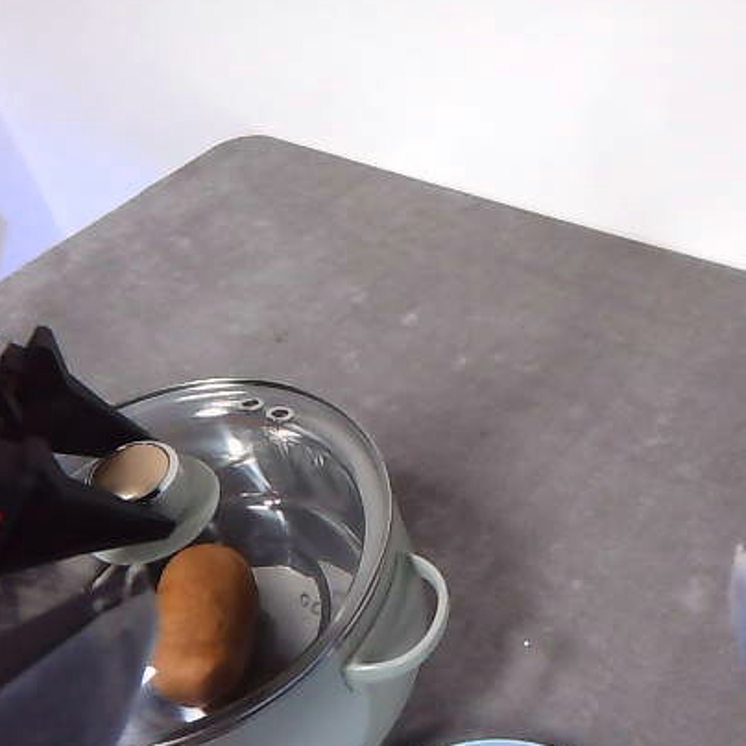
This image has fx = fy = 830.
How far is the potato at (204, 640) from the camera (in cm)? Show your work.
True span ≈ 8.9 cm
Edges: (200, 706), (212, 542)
Span in the image = sqrt((212 - 200)^2 + (706 - 542)^2) = 164 px
Distance = focal length * true span / span in the image = 830 * 8.9 / 164 = 45.0 cm
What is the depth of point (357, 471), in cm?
47.3
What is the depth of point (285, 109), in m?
0.984
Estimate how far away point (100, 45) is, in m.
1.105
